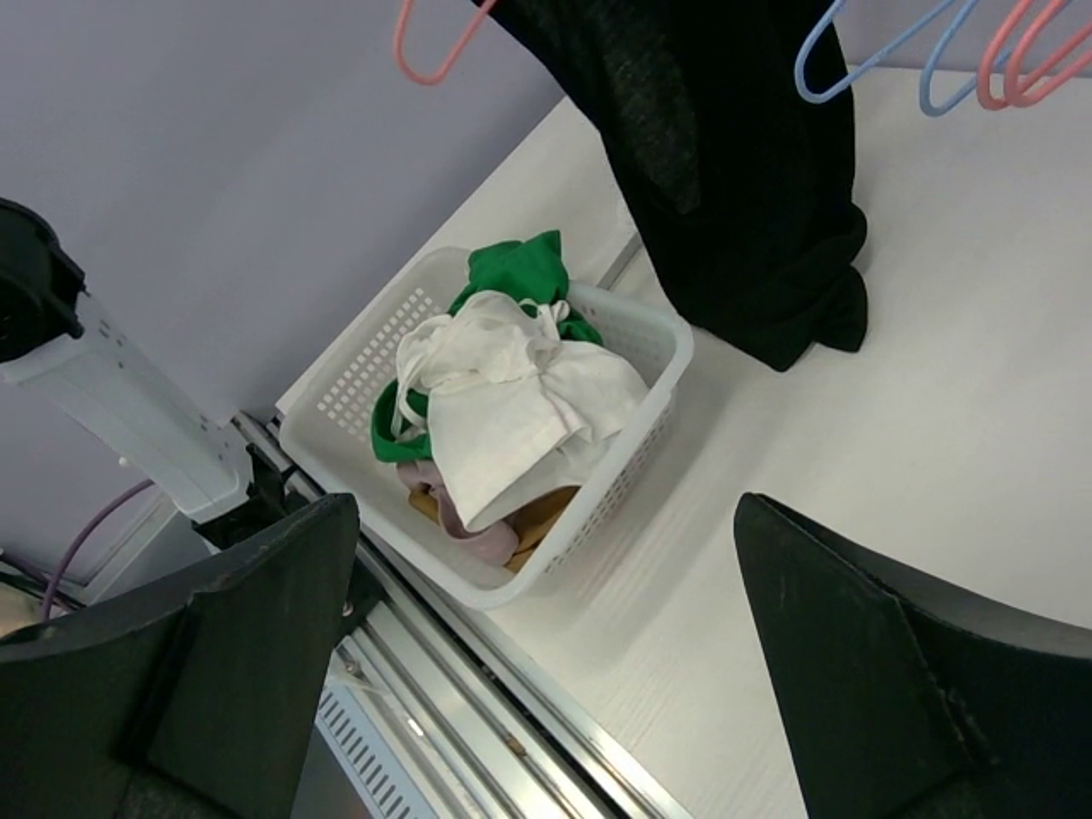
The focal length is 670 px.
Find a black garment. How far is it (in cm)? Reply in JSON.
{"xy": [734, 169], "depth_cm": 52.7}
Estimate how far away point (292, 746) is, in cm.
11.1
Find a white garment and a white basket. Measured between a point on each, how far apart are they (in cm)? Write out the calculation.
White garment: pixel (529, 405), depth ≈ 49.7 cm
White basket: pixel (328, 425), depth ≈ 67.4 cm
Offset in the image plane ≈ 21.0 cm
Depth offset = 67.4 − 49.7 = 17.7 cm
Distance = √(offset in the image plane² + depth offset²) = √(21.0² + 17.7²) = 27.5 cm
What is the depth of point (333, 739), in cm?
56.0
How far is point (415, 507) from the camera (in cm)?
60.9
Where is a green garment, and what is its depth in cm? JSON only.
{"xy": [524, 272], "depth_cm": 57.9}
